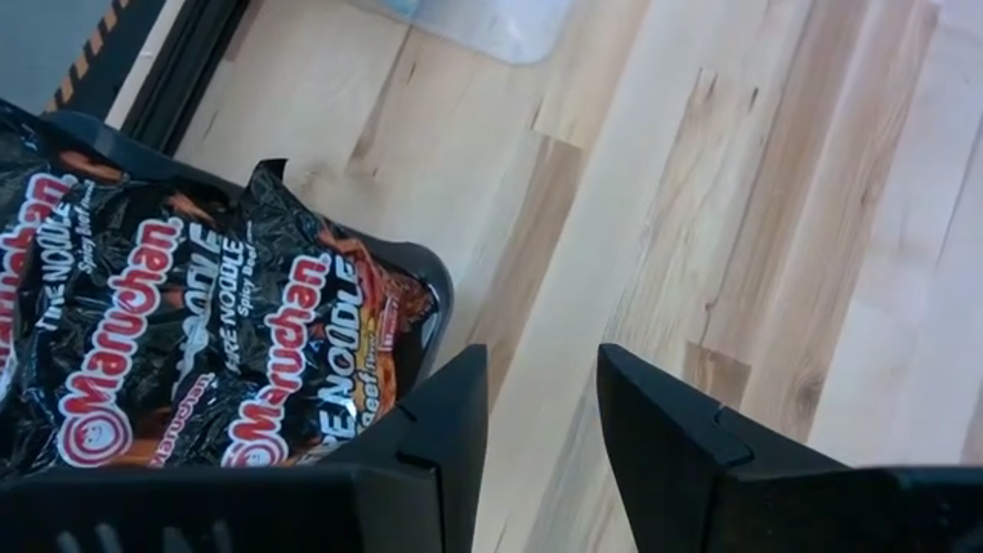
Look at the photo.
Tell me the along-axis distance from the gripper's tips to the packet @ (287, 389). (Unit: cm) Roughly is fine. About 8 cm, forward only.
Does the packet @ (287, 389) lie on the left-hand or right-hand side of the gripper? I'd say left.
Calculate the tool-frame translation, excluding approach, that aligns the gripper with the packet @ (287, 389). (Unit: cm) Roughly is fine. The gripper should go 10 cm left and 6 cm down.
